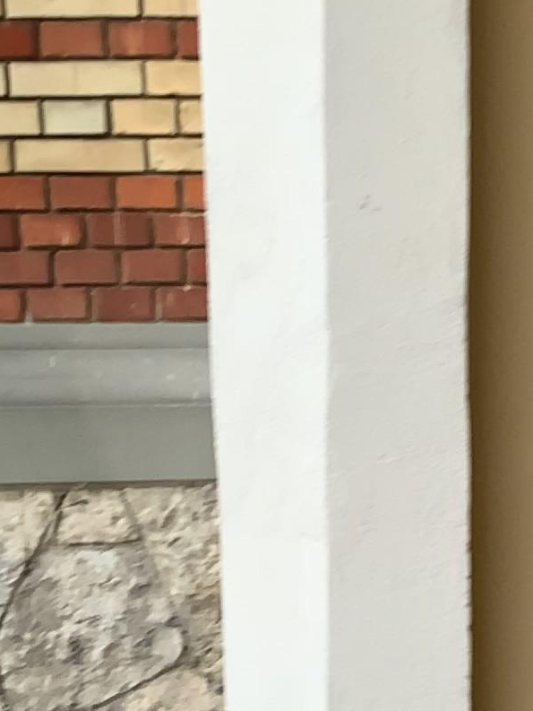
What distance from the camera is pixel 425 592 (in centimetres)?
241

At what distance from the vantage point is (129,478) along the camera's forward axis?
2.82 meters

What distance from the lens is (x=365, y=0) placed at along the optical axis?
7.63 feet

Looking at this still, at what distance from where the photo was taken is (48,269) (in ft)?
9.45

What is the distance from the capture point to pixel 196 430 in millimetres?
2827

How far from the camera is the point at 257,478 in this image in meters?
2.48

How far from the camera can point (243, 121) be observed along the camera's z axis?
244 centimetres

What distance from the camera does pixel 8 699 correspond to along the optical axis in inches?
112
